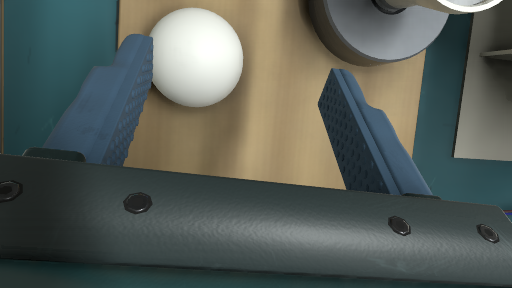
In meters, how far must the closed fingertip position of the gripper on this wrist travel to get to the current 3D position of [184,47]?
0.052

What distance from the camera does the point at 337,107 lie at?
0.138 meters

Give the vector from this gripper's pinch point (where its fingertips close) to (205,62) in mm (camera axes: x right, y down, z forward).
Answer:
(-22, -14, 38)

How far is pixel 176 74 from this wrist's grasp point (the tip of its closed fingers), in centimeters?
5.5

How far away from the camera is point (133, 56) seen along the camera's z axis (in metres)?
0.120

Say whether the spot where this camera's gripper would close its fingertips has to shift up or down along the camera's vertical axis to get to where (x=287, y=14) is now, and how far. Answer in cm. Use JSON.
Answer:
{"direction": "up", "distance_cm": 5.8}

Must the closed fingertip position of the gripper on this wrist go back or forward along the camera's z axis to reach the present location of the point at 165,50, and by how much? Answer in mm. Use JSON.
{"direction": "forward", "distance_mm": 37}

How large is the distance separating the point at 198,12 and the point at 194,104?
0.173 ft

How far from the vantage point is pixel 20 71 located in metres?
0.222

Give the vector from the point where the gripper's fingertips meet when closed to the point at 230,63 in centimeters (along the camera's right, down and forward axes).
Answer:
(-0.9, -1.5, 4.7)

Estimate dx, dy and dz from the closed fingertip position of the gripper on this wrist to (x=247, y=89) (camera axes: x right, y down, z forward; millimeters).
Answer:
(0, -7, 86)

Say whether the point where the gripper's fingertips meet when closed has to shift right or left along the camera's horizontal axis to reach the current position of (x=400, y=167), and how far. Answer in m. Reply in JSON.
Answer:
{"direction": "right", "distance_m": 0.050}

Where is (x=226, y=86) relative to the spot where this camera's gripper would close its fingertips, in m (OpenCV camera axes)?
(-0.012, -0.003, 0.053)

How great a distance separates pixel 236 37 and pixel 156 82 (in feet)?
0.179

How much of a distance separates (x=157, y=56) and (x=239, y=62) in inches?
1.87

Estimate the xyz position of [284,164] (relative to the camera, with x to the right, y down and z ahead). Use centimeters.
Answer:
(2.1, 1.5, 24.6)

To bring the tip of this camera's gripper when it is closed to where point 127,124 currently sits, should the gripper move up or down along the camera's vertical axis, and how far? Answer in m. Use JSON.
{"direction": "down", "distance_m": 0.025}

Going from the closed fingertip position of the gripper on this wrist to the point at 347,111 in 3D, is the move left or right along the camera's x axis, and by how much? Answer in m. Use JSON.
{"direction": "right", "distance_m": 0.041}

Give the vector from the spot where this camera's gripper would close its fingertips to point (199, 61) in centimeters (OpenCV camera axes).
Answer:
(-2.5, -1.4, 3.7)

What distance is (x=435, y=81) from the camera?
27.2cm
